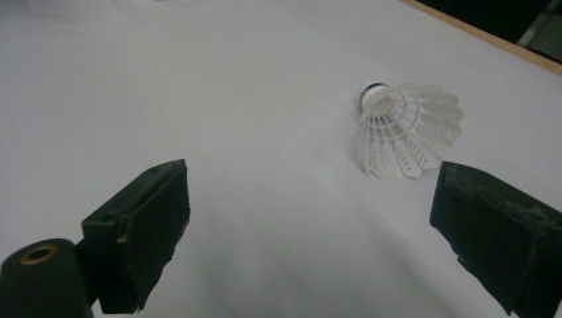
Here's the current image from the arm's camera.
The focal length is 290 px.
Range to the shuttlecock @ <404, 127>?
I'd say 21.5 cm.
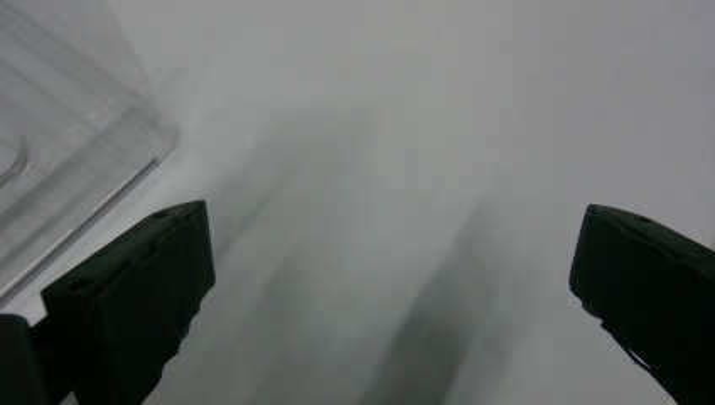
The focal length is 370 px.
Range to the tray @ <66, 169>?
I'd say 12.6 cm.
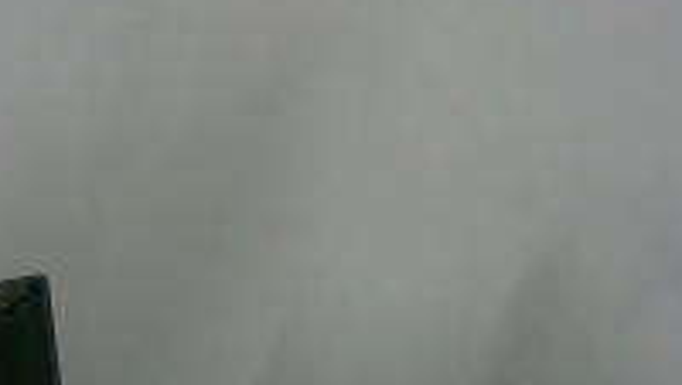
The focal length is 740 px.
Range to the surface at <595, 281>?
I'd say 15.2 cm.
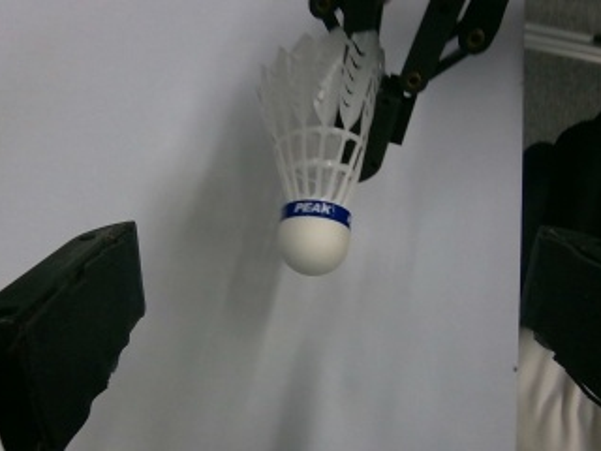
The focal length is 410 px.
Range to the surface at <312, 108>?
I'd say 14.2 cm.
